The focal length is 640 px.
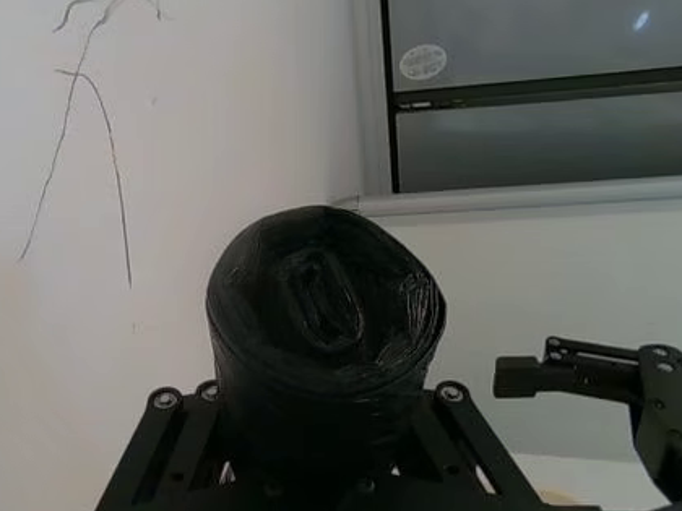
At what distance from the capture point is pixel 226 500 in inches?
4.57

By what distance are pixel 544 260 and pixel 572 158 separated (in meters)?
0.38

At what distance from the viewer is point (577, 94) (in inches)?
42.16

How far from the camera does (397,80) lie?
1076 millimetres

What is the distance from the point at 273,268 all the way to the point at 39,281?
146mm

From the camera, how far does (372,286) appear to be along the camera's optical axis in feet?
0.40

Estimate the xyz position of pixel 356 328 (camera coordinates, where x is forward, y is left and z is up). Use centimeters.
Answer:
(11.7, -0.3, -1.3)

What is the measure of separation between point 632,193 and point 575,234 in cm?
7.9

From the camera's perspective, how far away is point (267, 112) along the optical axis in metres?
0.50

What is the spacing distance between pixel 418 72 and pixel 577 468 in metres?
0.64

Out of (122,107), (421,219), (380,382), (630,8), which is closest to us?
(380,382)

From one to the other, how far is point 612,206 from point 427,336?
0.72m

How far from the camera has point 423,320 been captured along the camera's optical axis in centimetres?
11.6

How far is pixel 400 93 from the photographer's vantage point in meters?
1.09

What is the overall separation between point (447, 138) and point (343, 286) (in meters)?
1.02

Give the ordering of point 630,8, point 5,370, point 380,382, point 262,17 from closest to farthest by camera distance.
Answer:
point 380,382 < point 5,370 < point 262,17 < point 630,8

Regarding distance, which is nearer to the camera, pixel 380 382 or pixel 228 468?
pixel 380 382

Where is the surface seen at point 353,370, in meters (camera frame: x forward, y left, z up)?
(0.110, -0.002, -0.020)

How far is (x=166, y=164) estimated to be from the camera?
0.33 m

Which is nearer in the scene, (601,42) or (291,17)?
(291,17)

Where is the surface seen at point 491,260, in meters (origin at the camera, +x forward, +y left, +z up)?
(0.792, -0.180, -0.006)

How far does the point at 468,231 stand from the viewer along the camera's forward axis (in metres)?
0.79

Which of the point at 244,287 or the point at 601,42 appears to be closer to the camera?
the point at 244,287
